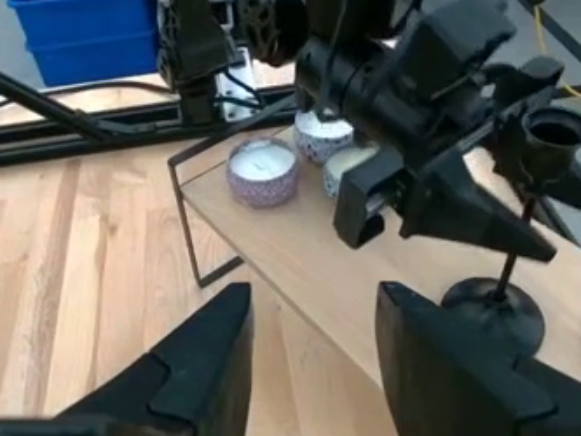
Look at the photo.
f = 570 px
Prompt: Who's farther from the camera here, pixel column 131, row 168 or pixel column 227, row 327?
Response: pixel column 131, row 168

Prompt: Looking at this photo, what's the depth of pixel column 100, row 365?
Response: about 0.553 m

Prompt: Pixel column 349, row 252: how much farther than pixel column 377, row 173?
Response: about 0.151 m

